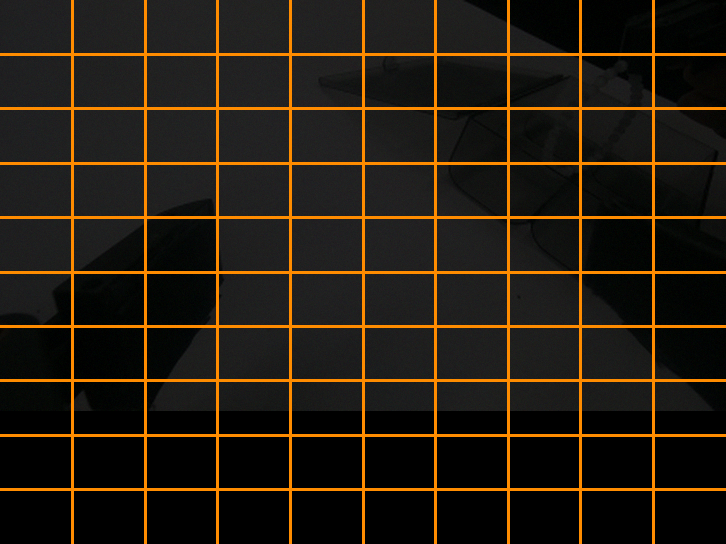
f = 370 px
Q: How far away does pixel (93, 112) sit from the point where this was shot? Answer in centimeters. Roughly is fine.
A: The distance between the lens and pixel (93, 112) is 20cm.
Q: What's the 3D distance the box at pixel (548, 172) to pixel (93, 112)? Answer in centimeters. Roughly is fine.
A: The segment joining the box at pixel (548, 172) and pixel (93, 112) has a length of 25cm.
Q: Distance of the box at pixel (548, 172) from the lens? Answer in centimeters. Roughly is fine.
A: The distance from the camera to the box at pixel (548, 172) is 19cm.
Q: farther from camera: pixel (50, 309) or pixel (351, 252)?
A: Of the pair pixel (50, 309) and pixel (351, 252), the one farther out is pixel (351, 252).
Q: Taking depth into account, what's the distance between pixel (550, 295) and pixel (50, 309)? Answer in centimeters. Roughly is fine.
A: Measured in 3D, the distance from pixel (550, 295) to pixel (50, 309) is 21cm.
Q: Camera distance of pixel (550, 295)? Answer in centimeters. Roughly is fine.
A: The z-distance from the camera to pixel (550, 295) is 19cm.
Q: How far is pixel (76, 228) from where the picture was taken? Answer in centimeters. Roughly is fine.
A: The distance between the lens and pixel (76, 228) is 15cm.
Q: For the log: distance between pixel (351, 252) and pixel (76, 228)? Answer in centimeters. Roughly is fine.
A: The distance separating pixel (351, 252) and pixel (76, 228) is roughly 11cm.
